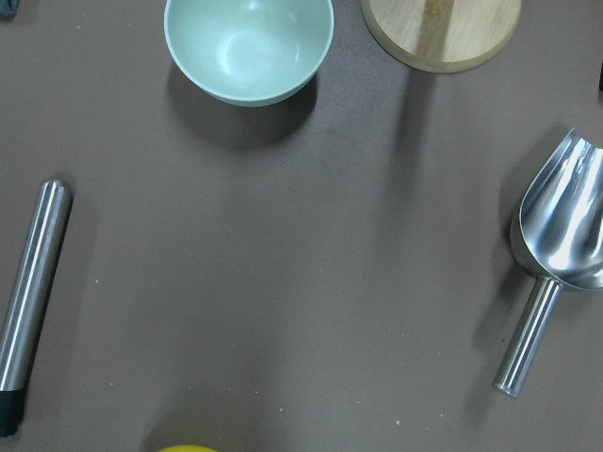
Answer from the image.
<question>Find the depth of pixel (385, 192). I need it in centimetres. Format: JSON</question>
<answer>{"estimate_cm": 38.5}</answer>
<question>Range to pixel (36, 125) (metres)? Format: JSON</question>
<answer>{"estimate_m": 0.388}</answer>
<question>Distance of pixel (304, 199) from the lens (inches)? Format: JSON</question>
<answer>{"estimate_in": 15.1}</answer>
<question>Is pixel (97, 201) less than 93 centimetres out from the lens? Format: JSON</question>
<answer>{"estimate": true}</answer>
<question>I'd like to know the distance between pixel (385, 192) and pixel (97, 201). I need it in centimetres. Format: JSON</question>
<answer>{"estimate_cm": 25.2}</answer>
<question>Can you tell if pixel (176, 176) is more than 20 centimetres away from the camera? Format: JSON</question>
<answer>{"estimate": true}</answer>
